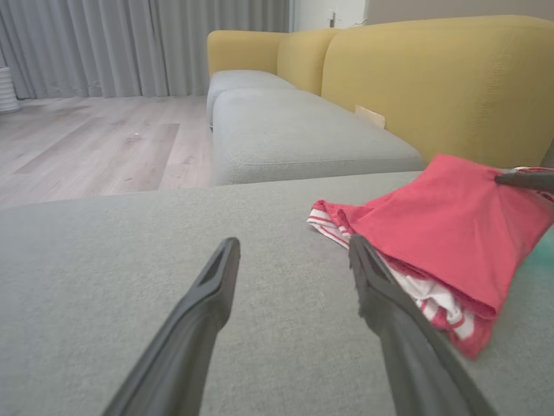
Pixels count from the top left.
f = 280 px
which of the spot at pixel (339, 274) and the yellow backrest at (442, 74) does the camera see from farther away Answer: The yellow backrest at (442, 74)
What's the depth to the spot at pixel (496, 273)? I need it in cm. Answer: About 22.7 cm
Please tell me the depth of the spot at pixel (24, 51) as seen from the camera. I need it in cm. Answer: About 302.9 cm
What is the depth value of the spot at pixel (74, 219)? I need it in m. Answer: About 0.367 m
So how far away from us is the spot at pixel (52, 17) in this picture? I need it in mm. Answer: About 2960 mm
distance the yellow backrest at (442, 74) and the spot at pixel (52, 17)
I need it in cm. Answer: About 389.5 cm
